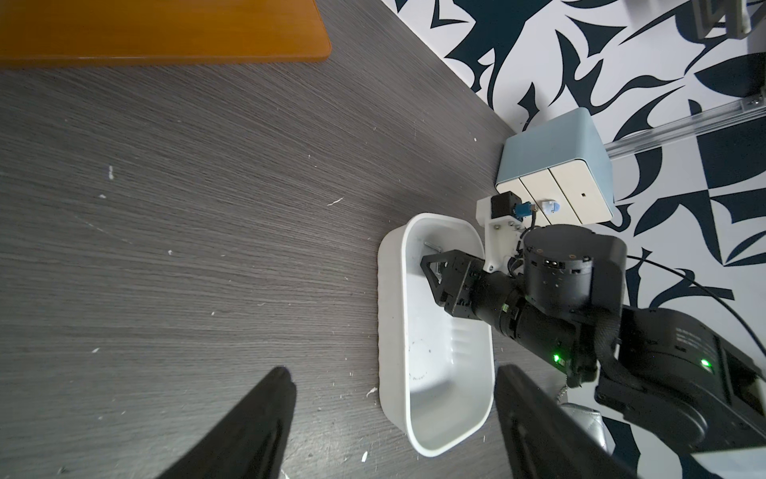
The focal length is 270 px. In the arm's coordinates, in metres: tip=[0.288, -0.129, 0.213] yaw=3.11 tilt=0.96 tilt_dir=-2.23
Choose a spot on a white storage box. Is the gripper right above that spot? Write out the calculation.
White storage box: at (435, 348)
Going straight down, the gripper lands at: (247, 337)
Error right in the image ≈ 0.245 m
Error up in the image ≈ -0.028 m
Image right, in the arm's axes = (cos(yaw), sin(yaw)) = (cos(3.11), sin(3.11)) = (-1.000, 0.032)
Image up, in the arm's axes = (-sin(yaw), cos(yaw)) = (-0.032, -1.000)
Move = error right · image right + error up · image up = 0.245 · (-1.000, 0.032) + (-0.028) · (-0.032, -1.000) = (-0.244, 0.036) m
New position = tip + move = (0.288, -0.129) + (-0.244, 0.036) = (0.044, -0.093) m
Distance to move = √((-0.244)² + 0.036²) = 0.247 m
Lined up (within 0.02 m)? 0.247 ≥ 0.02, so no
